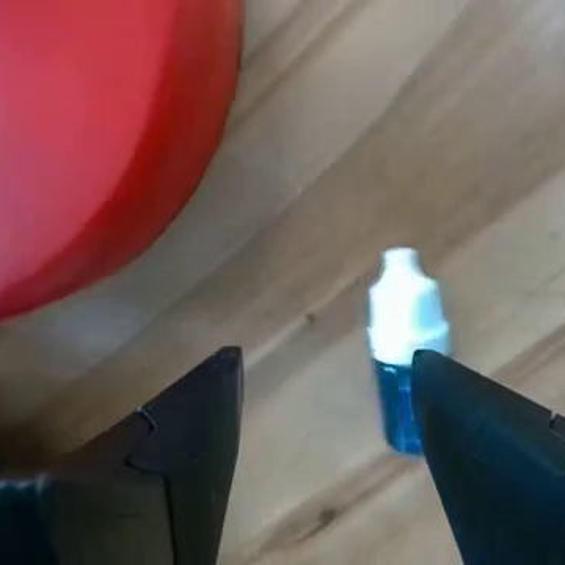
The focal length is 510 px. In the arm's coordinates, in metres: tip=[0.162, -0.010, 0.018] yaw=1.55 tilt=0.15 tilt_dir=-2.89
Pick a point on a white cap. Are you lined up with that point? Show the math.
White cap: pixel (400, 349)
Where the gripper would land: (331, 340)
Offset right in the picture ≈ 0.017 m
Offset up in the picture ≈ 0.000 m
Picture right, in the arm's axes = (cos(yaw), sin(yaw)) = (cos(1.55), sin(1.55)) = (0.021, 1.000)
Picture up, in the arm's axes = (-sin(yaw), cos(yaw)) = (-1.000, 0.021)
Move = offset right · picture right + offset up · picture up = 0.017 · (0.021, 1.000) + 0.000 · (-1.000, 0.021) = (0.000, 0.017) m
Goal = tip + move = (0.162, -0.010) + (0.000, 0.017) = (0.162, 0.007) m
Length of the move = √(0.000² + 0.017²) = 0.017 m
Lined up (within 0.02 m)? 0.017 < 0.02, so yes
